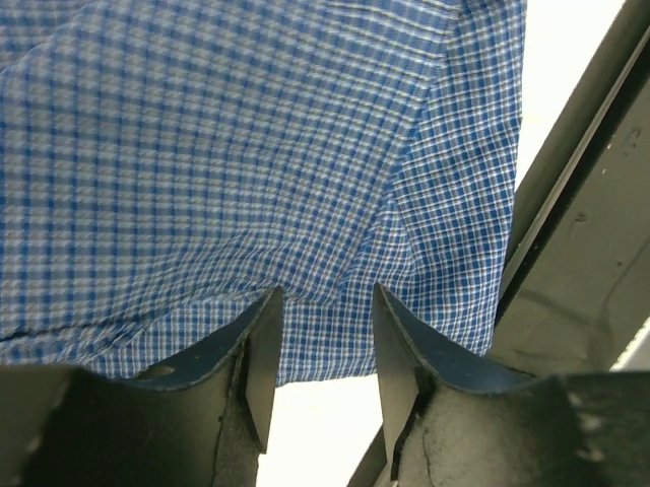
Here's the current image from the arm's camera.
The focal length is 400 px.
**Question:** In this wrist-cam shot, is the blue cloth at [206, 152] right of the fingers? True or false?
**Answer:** false

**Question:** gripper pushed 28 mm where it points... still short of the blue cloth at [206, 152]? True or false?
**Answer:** true

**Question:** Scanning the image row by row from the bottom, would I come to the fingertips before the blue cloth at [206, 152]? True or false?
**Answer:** true

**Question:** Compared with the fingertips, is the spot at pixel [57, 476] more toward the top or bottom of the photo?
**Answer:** bottom

